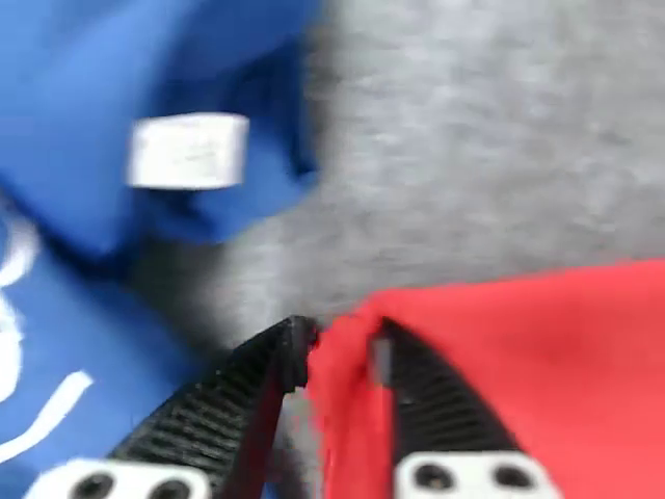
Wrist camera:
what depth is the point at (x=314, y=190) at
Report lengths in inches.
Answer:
roughly 4.3 inches
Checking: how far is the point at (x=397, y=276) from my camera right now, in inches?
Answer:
roughly 4.5 inches
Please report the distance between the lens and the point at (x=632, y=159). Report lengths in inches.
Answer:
roughly 4.0 inches
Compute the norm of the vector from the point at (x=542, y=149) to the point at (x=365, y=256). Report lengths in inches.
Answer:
roughly 1.8 inches
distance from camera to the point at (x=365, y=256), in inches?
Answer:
roughly 4.4 inches
